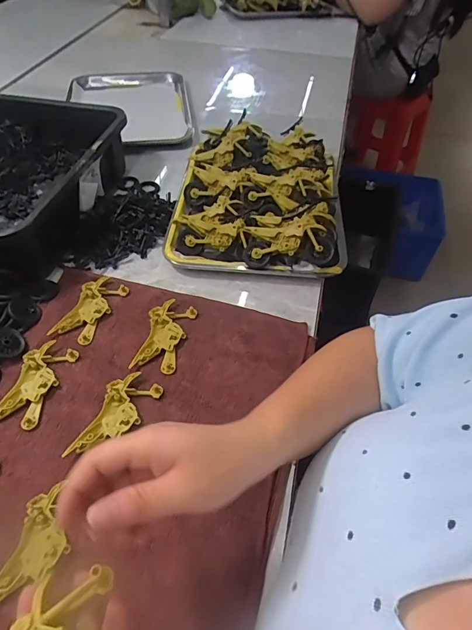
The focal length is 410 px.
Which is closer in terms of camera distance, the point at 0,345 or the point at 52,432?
the point at 52,432

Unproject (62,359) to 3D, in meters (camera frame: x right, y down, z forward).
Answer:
(-0.198, 0.051, 0.468)

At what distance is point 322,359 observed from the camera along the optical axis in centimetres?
37.1

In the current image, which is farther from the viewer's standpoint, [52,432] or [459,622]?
[52,432]

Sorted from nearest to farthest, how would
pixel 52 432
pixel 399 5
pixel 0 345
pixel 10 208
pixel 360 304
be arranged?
pixel 52 432
pixel 0 345
pixel 10 208
pixel 360 304
pixel 399 5

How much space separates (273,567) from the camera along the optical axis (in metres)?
0.297

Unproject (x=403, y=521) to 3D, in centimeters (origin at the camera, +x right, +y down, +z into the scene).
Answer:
(9.5, 11.7, 23.0)

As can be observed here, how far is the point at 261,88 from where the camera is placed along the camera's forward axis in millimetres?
1111

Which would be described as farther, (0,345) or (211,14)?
(211,14)

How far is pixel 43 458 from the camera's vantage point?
1.302 feet

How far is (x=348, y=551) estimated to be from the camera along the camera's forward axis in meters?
0.247

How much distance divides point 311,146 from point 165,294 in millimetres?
387

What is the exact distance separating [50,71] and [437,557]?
132.7 cm

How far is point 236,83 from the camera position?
219.0 cm

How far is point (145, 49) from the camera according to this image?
1340 mm

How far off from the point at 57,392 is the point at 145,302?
0.509ft

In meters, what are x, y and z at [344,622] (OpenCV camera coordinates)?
(0.059, 0.169, 0.224)

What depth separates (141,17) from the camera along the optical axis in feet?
4.553

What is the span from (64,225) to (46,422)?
10.96 inches

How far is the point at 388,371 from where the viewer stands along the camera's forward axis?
1.193 ft

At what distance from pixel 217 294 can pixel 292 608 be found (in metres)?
0.368

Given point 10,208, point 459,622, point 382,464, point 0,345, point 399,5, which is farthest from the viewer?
point 399,5
